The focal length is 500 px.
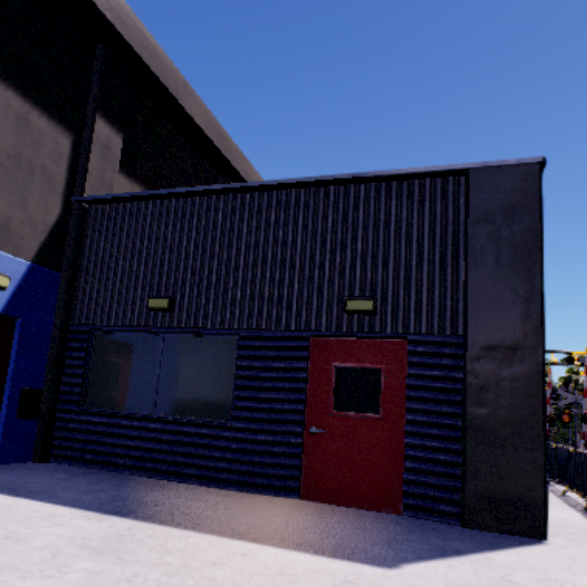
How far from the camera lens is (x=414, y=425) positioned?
7.08m

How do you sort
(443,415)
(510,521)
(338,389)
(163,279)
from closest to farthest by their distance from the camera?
(510,521), (443,415), (338,389), (163,279)

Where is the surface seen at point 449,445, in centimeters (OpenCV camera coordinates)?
(214, 211, 689)

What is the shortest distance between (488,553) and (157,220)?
7.35 meters

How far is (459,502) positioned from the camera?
6687 mm

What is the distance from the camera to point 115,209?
9.58 m

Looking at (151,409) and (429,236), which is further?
(151,409)

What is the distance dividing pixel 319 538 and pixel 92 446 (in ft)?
16.5

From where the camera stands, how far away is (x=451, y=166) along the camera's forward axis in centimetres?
756

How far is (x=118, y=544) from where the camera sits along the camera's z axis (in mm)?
4365

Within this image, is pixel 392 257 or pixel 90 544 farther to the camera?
pixel 392 257

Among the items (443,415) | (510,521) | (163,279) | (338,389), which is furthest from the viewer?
(163,279)

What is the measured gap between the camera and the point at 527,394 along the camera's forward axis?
6592 mm

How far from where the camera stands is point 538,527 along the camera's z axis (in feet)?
20.3

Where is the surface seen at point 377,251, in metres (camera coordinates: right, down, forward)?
(1.28, -0.63, 7.85)

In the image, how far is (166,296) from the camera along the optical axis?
8657 mm

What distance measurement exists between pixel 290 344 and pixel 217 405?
162 centimetres

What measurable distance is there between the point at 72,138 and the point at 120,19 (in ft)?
8.69

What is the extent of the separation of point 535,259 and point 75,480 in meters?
7.34

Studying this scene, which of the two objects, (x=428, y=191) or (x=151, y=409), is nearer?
(x=428, y=191)

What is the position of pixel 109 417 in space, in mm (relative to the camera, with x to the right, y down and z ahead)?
(-3290, 2218, 8535)

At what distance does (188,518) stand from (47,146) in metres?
7.20

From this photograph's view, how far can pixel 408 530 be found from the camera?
6087 millimetres
